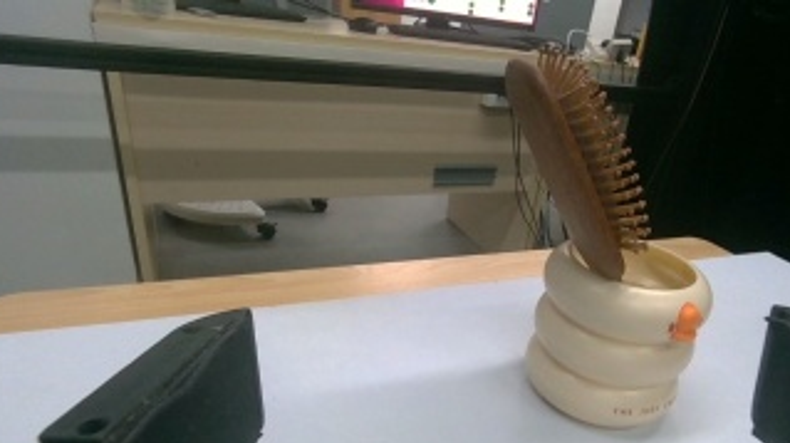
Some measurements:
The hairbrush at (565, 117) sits 10 inches from the camera.
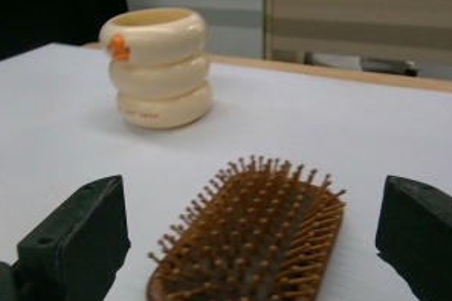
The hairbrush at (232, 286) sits 6 inches from the camera.
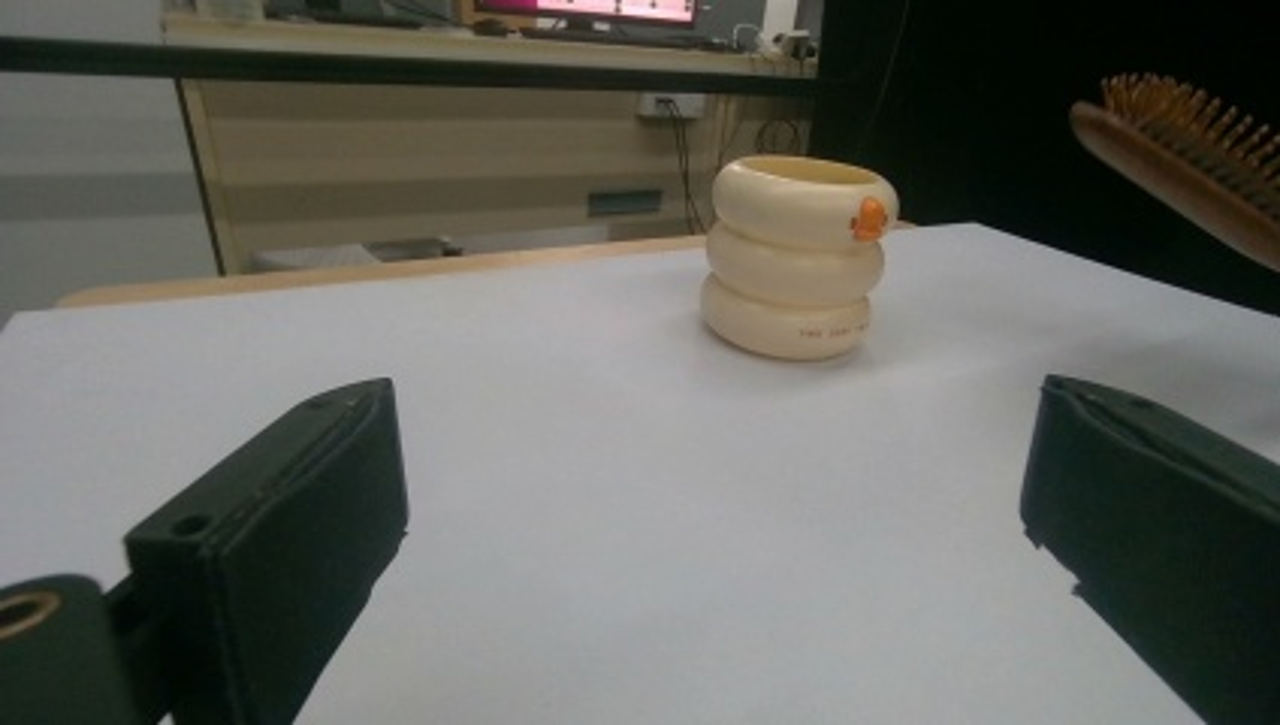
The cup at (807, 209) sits 13 inches from the camera.
